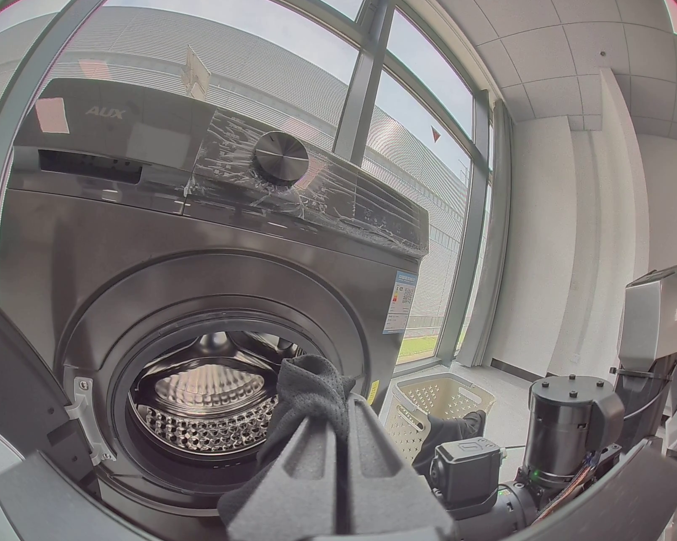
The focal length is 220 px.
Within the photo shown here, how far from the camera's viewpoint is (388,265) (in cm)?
33.7

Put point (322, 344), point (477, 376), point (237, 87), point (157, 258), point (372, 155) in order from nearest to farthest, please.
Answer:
point (157, 258) < point (322, 344) < point (237, 87) < point (372, 155) < point (477, 376)

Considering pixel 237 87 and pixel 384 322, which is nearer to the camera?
pixel 384 322

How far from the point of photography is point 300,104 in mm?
878

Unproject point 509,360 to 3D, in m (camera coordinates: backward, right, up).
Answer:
(-1.717, 1.690, -0.871)

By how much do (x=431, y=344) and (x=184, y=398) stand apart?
6.279ft

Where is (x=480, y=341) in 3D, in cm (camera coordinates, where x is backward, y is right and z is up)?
(-176.6, 132.5, -64.9)

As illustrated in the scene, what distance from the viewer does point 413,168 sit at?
51.58 inches

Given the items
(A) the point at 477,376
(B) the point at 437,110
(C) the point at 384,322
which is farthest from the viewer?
(A) the point at 477,376

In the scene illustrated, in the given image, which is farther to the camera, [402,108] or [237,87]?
[402,108]

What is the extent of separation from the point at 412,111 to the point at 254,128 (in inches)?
60.77

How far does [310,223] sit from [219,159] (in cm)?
11.7

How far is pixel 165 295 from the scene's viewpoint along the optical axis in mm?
180

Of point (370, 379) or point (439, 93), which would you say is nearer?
point (370, 379)

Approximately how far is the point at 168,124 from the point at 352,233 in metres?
0.237

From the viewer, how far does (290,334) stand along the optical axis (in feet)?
0.855

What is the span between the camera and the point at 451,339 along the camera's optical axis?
181.4cm

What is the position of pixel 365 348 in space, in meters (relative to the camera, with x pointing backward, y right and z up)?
(-0.341, 0.043, -0.127)

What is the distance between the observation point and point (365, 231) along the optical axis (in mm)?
290

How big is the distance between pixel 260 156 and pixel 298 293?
0.159 m

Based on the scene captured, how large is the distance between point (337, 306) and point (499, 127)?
272.0 cm

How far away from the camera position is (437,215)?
1.549 metres

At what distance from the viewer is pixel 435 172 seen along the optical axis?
4.820 ft
